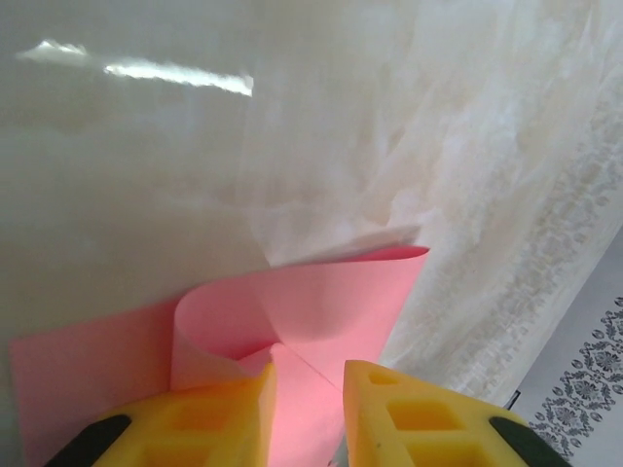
Q: Note to self: check how much farther the surface at (475, 275) is from the camera than the surface at (460, 190). Use mm. Digits only.
A: 53
Q: How far from the camera would you say the surface at (607, 90) is? Use mm. Digits only.
A: 167
Q: Let me know the depth of the surface at (195, 97). Use mm. Digits only.
A: 49
Q: Measure the surface at (574, 289) to the surface at (460, 190), straight line. Use mm. Digits only.
A: 459
Q: Let me know whether the surface at (332, 283) is farther from the camera than 200 millimetres. True or false?
A: false
Q: Verify: the surface at (574, 289) has smaller depth from the camera than the surface at (544, 206). True or false?
A: false
Q: Calculate the distance from the surface at (544, 206) to the surface at (475, 275). Use mm. Digits only.
A: 59
Q: Straight-line distance, the surface at (607, 90) to the surface at (195, 97)? Use mm. Digits only.
A: 194
